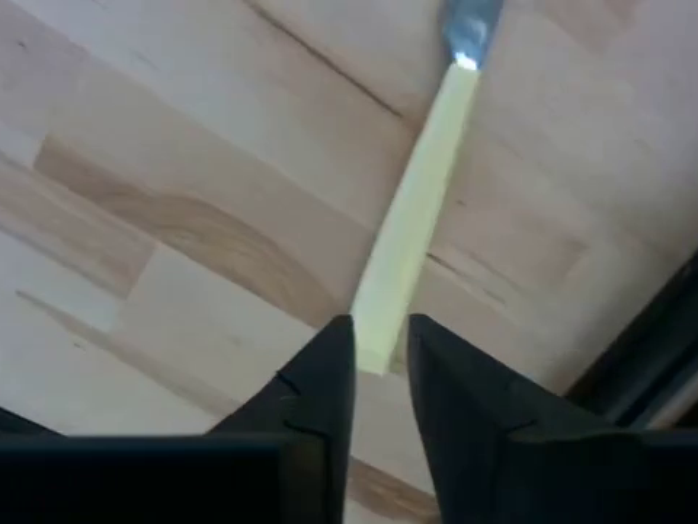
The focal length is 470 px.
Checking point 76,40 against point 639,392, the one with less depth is point 76,40.
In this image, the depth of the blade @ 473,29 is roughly 15 cm.
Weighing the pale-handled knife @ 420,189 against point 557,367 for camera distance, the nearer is the pale-handled knife @ 420,189.
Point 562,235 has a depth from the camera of 17 cm.
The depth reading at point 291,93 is 15 cm.
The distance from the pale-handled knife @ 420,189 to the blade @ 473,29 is 5 cm.
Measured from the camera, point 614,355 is 19 cm away.
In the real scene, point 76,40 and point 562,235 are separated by 18 cm, point to point.
